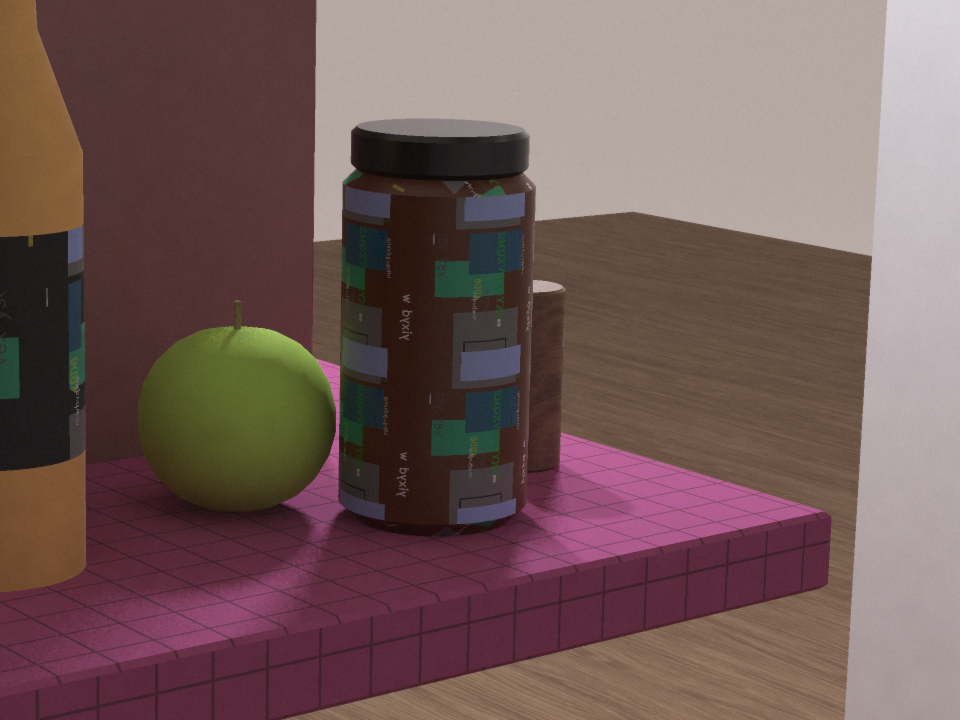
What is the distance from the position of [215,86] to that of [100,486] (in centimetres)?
16.5

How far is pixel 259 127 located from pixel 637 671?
2254 millimetres

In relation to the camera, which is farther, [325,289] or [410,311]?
[325,289]

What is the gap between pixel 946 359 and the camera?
2.269m

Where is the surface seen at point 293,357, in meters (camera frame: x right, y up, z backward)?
(-0.066, 0.001, -0.850)

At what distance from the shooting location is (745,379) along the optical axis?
4957mm

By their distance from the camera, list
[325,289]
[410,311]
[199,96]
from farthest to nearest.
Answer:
[325,289] → [199,96] → [410,311]

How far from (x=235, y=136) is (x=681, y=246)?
18.964 ft

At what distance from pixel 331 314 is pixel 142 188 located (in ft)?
15.189

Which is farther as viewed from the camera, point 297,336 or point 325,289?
point 325,289

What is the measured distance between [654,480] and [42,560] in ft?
0.858

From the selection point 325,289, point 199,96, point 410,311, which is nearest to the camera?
point 410,311

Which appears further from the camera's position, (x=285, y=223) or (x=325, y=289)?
(x=325, y=289)

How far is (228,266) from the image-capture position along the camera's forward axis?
0.959 m

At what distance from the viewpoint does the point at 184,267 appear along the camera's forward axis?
944mm

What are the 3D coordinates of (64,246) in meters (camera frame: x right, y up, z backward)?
(-0.132, 0.036, -0.758)

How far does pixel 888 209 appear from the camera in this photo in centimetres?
230.5

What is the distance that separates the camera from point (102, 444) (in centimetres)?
93.2

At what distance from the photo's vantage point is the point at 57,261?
75.6 cm

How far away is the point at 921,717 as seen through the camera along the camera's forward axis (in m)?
2.342

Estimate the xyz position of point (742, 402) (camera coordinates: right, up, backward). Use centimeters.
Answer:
(52.1, -8.4, -474.1)

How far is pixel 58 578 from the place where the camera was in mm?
776

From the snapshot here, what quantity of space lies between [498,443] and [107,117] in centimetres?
20.4
